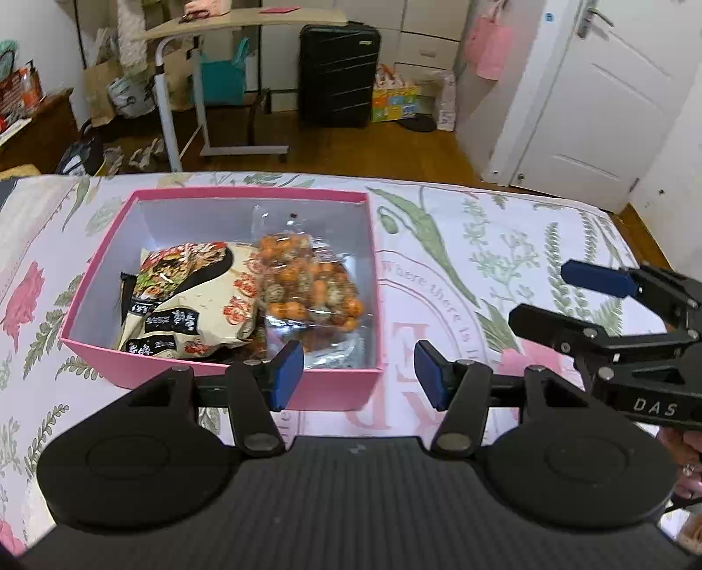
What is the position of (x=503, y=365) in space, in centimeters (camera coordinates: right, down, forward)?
(17.3, 10.9, 34.5)

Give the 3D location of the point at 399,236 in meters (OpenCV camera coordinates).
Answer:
(0.062, -0.049, 0.463)

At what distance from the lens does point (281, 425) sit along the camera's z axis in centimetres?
29.0

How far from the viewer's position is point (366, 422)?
0.990 feet

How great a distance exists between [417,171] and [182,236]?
1.170 m

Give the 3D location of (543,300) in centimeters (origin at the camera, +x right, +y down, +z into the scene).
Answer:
(26.9, 4.1, 41.3)

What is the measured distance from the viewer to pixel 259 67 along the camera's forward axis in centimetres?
120.7

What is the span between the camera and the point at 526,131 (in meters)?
1.171

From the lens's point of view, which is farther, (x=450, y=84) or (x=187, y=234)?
(x=450, y=84)

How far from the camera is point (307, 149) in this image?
1380 millimetres

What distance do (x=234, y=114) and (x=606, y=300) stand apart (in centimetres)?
151.5

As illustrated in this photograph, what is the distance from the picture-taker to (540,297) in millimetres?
417

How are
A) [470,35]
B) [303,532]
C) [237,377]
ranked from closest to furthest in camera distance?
[303,532] → [237,377] → [470,35]

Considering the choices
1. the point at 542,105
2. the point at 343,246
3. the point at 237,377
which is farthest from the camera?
the point at 542,105

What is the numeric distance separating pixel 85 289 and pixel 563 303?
0.594 metres

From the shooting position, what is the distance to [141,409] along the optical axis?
0.063m

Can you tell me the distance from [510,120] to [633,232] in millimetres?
1064

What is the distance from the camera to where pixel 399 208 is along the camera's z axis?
50.6 cm

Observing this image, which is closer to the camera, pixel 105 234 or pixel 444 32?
pixel 105 234

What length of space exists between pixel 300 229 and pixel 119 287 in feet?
0.753

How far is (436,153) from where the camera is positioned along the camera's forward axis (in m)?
1.499

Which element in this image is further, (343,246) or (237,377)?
(343,246)

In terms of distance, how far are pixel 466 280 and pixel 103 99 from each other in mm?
1730
